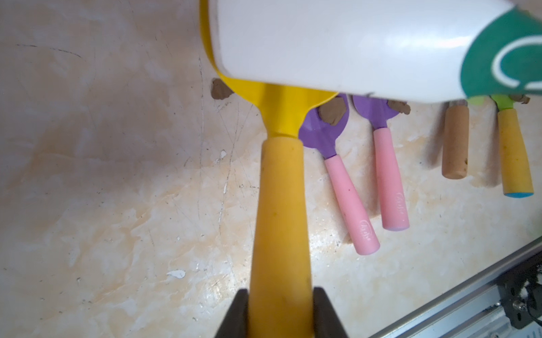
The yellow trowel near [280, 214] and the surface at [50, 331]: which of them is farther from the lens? The surface at [50, 331] is the more distant one.
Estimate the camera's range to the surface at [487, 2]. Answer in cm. The camera is 5.9 cm from the surface at [487, 2].
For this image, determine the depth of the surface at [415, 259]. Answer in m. 0.274 m from the camera.
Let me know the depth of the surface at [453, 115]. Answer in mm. I'd estimate 259 mm.
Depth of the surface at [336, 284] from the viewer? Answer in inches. Depth: 10.1 in.
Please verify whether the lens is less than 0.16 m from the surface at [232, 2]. yes
